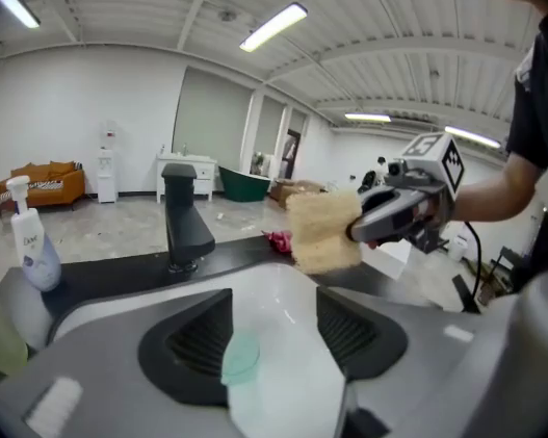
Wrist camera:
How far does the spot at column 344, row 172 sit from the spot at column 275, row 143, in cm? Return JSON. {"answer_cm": 259.6}
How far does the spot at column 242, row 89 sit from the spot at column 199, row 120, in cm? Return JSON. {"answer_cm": 121.5}
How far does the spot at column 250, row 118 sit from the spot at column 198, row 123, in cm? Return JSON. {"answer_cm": 118.6}
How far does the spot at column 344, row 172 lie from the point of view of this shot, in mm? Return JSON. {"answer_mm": 4885}
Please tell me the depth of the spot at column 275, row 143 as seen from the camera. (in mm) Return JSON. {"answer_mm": 3921}
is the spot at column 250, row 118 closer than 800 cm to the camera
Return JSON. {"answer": true}
